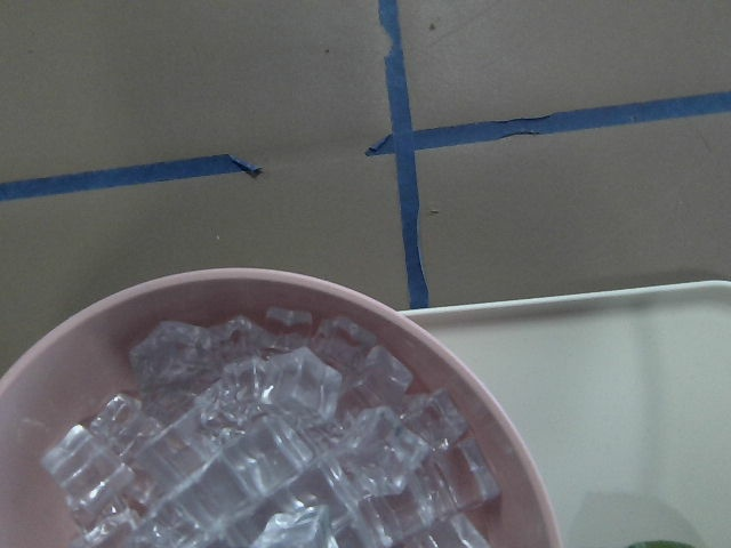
Operator: Need to know if point (483, 413) is further from the camera than point (417, 192). (yes/no)
Robot: No
Operator: Give me the depth of point (368, 169). No need to be exact. Tell me briefly.
Robot: Estimated at 27 cm.
Operator: What is the depth separation between point (23, 485) and point (344, 263), the farther of the two? No need to be exact. Tell me briefly.
Robot: Roughly 7 cm.
Operator: How far does the camera sit from point (109, 182)? No need to be exact. Answer in a sentence.
Robot: That's 28 cm.
Operator: the depth at point (153, 99)? No need to be exact. Answer in a sentence.
Robot: It's about 28 cm away.
Operator: Measure the straight-line distance from point (417, 192) to point (109, 182). No need to be exact. Answer in a sentence.
Robot: My estimate is 16 cm.
Operator: Give the 3D distance separating point (153, 99) and point (23, 485). No need to be exact. Answer in a sentence.
Robot: The distance is about 19 cm.
